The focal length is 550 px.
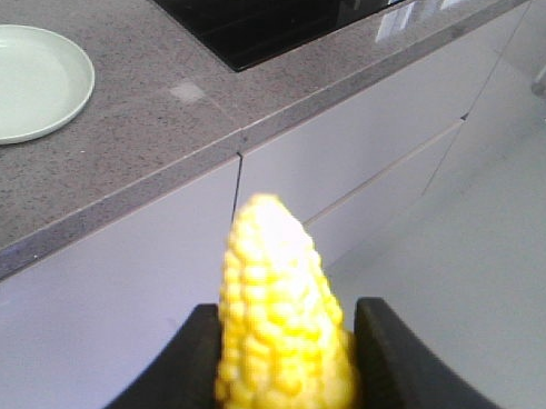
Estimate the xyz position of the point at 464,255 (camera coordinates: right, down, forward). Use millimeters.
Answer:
(594, 157, 1695)

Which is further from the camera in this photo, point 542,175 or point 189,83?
point 542,175

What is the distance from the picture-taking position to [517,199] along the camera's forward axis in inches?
73.83

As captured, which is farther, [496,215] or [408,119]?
[496,215]

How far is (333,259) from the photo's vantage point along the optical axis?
143.4 centimetres

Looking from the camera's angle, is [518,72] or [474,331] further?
[474,331]

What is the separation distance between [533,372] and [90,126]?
4.452 feet

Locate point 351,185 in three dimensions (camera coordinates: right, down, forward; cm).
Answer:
(16.3, -4.0, 112.2)

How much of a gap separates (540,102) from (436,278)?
2.629 feet

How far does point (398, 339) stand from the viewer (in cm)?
9.5

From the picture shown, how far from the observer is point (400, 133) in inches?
43.84

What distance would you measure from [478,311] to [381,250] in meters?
0.322

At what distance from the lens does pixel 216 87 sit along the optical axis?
720 mm

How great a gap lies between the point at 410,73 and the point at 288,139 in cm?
28.8

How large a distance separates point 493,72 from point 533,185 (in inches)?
31.64

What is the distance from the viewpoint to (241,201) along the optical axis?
812 mm

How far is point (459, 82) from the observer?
45.33 inches

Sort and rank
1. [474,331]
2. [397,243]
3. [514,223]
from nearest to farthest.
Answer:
1. [474,331]
2. [397,243]
3. [514,223]

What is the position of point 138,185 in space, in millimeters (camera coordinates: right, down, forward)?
(-148, -22, 612)

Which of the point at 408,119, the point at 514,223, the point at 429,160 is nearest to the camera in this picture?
the point at 408,119

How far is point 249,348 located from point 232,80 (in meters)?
0.669

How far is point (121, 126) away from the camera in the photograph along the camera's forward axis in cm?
65.4

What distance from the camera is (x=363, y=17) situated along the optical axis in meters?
0.872
